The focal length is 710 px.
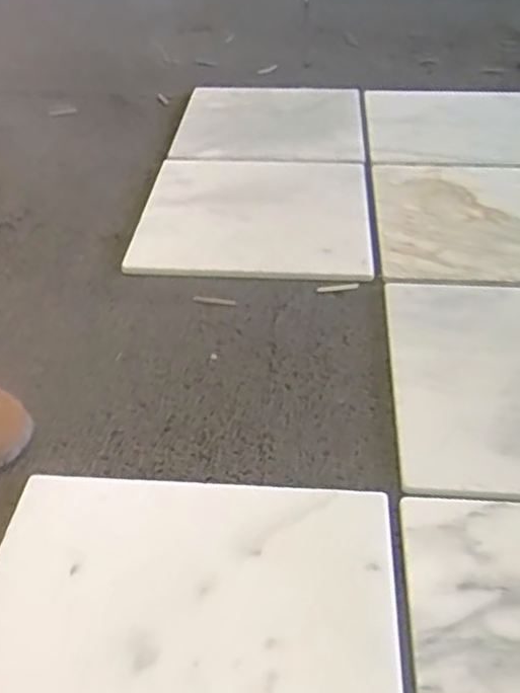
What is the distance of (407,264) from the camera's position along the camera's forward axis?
0.855m

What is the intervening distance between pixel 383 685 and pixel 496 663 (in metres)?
0.078

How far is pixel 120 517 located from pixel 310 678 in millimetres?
199

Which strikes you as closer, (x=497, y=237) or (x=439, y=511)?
(x=439, y=511)

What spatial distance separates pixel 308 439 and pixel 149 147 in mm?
609

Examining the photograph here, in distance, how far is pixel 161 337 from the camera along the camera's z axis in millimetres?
756

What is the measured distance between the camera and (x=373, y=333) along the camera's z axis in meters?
0.762

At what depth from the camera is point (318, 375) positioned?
0.713 m

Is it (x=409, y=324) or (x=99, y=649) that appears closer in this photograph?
(x=99, y=649)

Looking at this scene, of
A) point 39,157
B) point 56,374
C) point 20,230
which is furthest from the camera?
point 39,157

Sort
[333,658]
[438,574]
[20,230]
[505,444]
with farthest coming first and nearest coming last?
[20,230] > [505,444] > [438,574] > [333,658]

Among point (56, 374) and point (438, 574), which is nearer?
point (438, 574)

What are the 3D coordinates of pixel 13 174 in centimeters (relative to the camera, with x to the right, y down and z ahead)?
(-34.8, -24.2, 100.4)

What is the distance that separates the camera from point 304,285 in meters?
0.830

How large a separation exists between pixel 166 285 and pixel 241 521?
1.162 feet

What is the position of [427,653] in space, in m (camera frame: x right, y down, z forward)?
(0.114, 0.210, 0.477)

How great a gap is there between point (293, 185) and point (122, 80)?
47.7 centimetres

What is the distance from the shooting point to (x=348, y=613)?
503mm

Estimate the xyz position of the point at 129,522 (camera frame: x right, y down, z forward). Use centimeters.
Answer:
(-10.5, 14.2, 56.4)

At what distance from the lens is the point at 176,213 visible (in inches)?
36.58

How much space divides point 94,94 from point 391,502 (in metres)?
0.943

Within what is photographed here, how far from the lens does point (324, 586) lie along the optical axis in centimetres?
52.0

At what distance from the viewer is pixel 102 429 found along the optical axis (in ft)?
2.147
